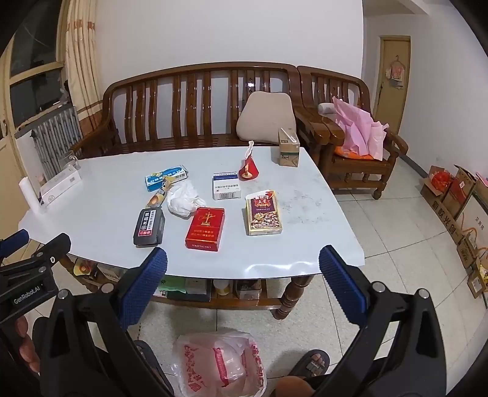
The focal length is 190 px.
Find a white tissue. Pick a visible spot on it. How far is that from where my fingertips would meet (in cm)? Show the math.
Where the fingertips would meet: at (245, 248), depth ≈ 12.9 cm
White tissue: at (183, 200), depth ≈ 36.1 cm
Ahead = object depth - fingertip depth = 36.1 - 12.9 = 23.2 cm
Right of the fingertips ≈ -12.2 cm
Down from the fingertips ≈ -2.8 cm
Straight-line distance = √(ahead² + right² + down²) = √(23.2² + (-12.2)² + (-2.8)²) = 26.4 cm
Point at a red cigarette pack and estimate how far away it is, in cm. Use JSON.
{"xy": [207, 222], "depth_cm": 33.3}
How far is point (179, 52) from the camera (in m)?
1.110
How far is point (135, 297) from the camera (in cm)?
6.4
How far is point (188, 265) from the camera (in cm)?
28.9
